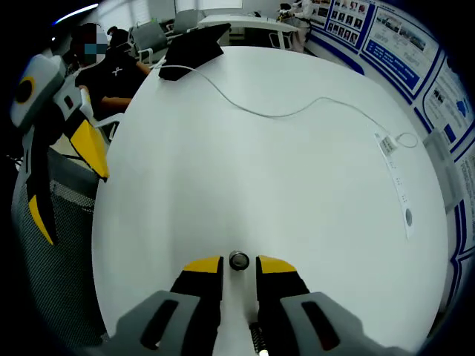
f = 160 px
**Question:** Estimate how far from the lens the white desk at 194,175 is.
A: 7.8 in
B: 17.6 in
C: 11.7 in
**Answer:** A

